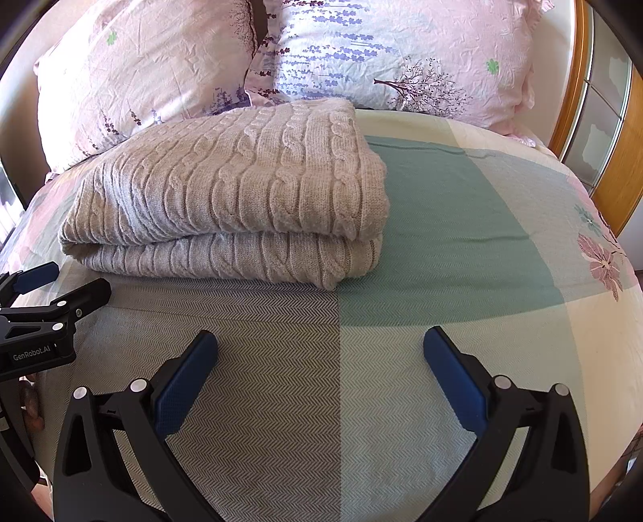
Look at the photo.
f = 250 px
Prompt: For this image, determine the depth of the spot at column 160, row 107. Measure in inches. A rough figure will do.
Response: 10 in.

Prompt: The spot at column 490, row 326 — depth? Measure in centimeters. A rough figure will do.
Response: 11 cm.

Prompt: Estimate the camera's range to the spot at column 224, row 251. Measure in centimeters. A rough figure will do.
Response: 12 cm.

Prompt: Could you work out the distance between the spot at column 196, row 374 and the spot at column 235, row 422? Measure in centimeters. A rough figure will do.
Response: 3 cm.

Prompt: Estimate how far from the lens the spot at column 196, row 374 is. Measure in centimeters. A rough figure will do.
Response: 9 cm.

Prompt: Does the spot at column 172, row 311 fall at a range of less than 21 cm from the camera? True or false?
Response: True.

